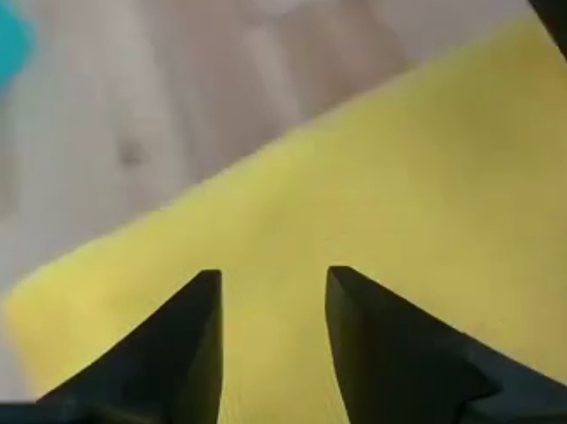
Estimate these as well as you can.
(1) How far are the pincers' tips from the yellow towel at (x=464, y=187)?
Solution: 0.065 m away.
